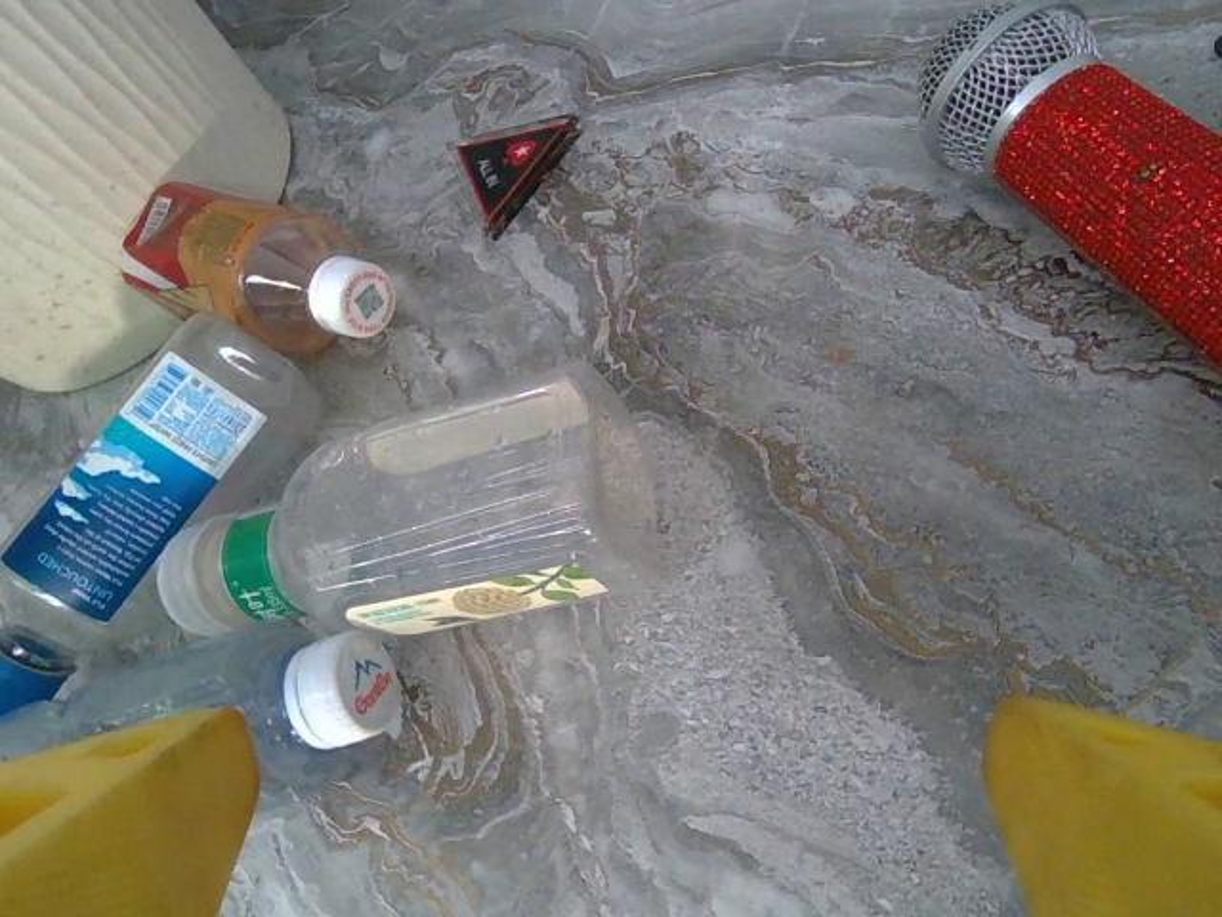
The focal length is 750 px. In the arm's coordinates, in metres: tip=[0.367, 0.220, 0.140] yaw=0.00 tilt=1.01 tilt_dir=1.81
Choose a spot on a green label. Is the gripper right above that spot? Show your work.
Green label: pixel (252, 587)
Going straight down, the gripper lands at: (791, 811)
Gap right in the image ≈ -0.149 m
Gap up in the image ≈ 0.066 m
Image right, in the arm's axes = (cos(yaw), sin(yaw)) = (cos(0.00), sin(0.00)) = (1.000, 0.000)
Image up, in the arm's axes = (-sin(yaw), cos(yaw)) = (0.000, 1.000)
Move = gap right × image right + gap up × image up = -0.149 × (1.000, 0.000) + 0.066 × (0.000, 1.000) = (-0.149, 0.066) m
Goal = tip + move = (0.367, 0.220) + (-0.149, 0.066) = (0.218, 0.286) m
Length of the move = √((-0.149)² + 0.066²) = 0.163 m
Lined up (within 0.02 m)? 0.163 ≥ 0.02, so no
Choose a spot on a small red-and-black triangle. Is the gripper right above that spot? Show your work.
Small red-and-black triangle: pixel (506, 163)
Going straight down, the gripper lands at: (791, 811)
Gap right in the image ≈ -0.086 m
Gap up in the image ≈ 0.264 m
Image right, in the arm's axes = (cos(yaw), sin(yaw)) = (cos(0.00), sin(0.00)) = (1.000, 0.000)
Image up, in the arm's axes = (-sin(yaw), cos(yaw)) = (0.000, 1.000)
Move = gap right × image right + gap up × image up = -0.086 × (1.000, 0.000) + 0.264 × (0.000, 1.000) = (-0.086, 0.264) m
Goal = tip + move = (0.367, 0.220) + (-0.086, 0.264) = (0.281, 0.484) m
Length of the move = √((-0.086)² + 0.264²) = 0.278 m
Lined up (within 0.02 m)? 0.278 ≥ 0.02, so no
